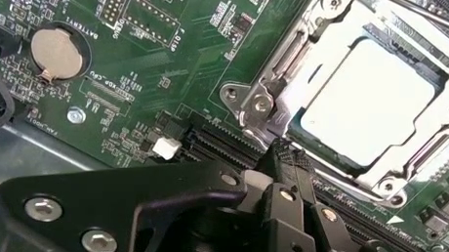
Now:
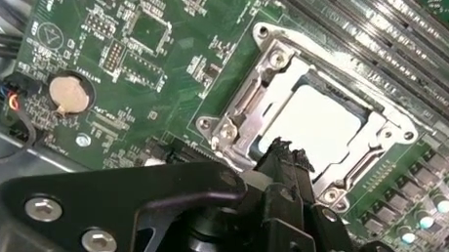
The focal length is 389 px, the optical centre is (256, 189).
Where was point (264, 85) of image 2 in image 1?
[312, 40]
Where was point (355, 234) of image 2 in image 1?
[411, 235]
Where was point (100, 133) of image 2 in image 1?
[97, 106]
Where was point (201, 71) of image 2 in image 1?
[229, 23]
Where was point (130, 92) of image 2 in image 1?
[136, 51]
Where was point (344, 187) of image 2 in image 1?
[403, 175]
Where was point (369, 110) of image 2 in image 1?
[446, 75]
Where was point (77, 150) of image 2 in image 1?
[69, 129]
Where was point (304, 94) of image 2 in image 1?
[364, 52]
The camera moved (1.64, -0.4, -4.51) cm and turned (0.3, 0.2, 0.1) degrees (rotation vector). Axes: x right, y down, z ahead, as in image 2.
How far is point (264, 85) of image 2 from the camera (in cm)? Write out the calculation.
Same point in image 1: (312, 40)
Lens distortion: small
Corrected for the turn = (312, 40) rotated by (-0.3, -0.2, -0.1) degrees = (310, 42)
Shift in x = 310 - 264 = 46 px
Pixels from centre = 310 - 256 = 54 px
Depth = (focal length · move right - pixels from centre · move ahead) / shift = (389 · 1.64 - 54 · (-4.51)) / 46 = (637.96 - (-243.54)) / 46 = 881.5 / 46 = 19.2 cm
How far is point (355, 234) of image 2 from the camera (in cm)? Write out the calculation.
Same point in image 1: (411, 235)
Lens distortion: small
Corrected for the turn = (411, 235) rotated by (-0.3, -0.2, -0.1) degrees = (410, 237)
Shift in x = 410 - 355 = 55 px
Pixels from centre = 410 - 256 = 154 px
Depth = (focal length · move right - pixels from centre · move ahead) / shift = (389 · 1.64 - 154 · (-4.51)) / 55 = (637.96 - (-694.54)) / 55 = 1332.5 / 55 = 24.2 cm
